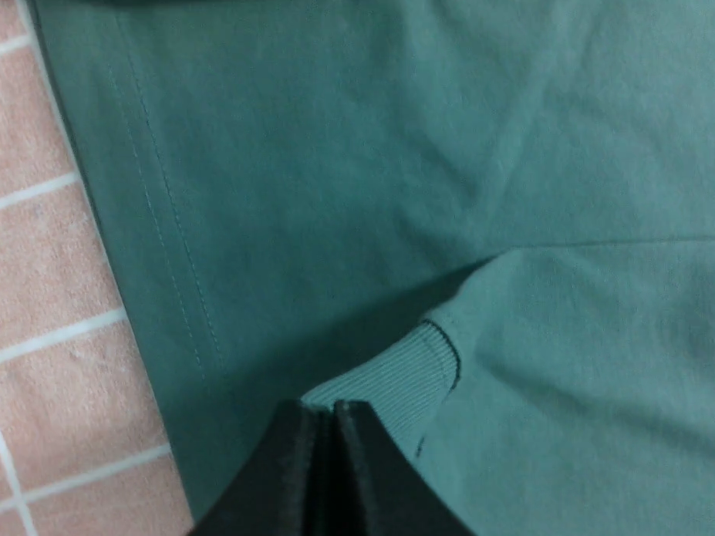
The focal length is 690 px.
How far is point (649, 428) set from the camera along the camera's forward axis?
0.636 feet

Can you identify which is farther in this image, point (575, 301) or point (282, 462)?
point (575, 301)

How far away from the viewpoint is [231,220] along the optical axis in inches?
7.35

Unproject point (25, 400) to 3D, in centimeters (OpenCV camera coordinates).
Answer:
(-9.2, 3.7, 18.7)

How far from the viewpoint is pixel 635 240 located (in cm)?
19.2

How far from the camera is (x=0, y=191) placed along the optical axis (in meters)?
0.185

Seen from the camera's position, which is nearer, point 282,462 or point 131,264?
point 282,462

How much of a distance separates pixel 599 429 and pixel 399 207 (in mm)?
81

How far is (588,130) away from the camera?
190 mm

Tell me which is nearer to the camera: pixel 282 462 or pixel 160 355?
pixel 282 462

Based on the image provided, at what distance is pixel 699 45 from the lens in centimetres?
19.0

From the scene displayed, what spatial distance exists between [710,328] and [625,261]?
0.029 m

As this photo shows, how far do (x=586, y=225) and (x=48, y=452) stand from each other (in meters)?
0.159

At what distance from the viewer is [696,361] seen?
19.4cm

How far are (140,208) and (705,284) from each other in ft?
0.500

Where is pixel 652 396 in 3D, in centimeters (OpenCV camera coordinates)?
(7.9, 3.5, 19.4)

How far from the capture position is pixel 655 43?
19.0 cm

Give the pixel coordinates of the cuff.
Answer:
(406, 366)
